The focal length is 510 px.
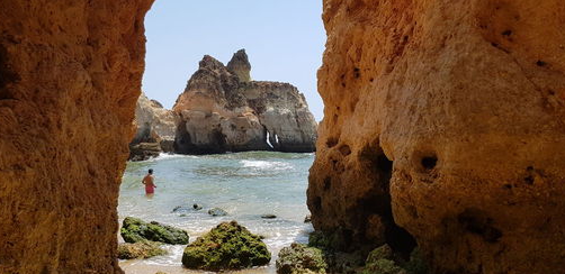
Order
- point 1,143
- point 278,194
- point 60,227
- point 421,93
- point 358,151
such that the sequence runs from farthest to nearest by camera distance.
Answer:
point 278,194 → point 358,151 → point 421,93 → point 60,227 → point 1,143

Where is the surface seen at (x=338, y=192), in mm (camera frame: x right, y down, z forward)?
(1147, 1148, 10645)

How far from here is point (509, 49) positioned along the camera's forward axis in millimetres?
5821

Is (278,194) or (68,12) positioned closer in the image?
(68,12)

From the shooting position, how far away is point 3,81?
413cm

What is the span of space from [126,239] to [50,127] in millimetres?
7234

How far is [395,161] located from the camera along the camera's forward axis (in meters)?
6.88

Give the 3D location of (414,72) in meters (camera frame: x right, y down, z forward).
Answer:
(1.75, -0.86, 6.85)

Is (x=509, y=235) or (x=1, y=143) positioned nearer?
(x=1, y=143)

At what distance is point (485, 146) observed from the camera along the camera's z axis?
548 cm

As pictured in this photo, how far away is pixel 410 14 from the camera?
8.37 m

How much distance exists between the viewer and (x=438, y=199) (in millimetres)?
6007

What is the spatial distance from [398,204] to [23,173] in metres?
4.70

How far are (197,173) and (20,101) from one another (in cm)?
2999

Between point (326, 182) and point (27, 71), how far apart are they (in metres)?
7.93

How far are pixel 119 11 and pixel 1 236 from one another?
3914 mm

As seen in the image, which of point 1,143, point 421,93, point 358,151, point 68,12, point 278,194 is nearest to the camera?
point 1,143

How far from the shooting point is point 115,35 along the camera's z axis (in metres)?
6.26

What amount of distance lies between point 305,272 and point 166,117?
195 feet

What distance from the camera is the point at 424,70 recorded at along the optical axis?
653cm

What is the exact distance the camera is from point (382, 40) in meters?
9.27

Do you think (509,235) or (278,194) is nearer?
(509,235)

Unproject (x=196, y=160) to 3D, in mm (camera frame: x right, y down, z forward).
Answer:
(-8150, 2181, 48385)
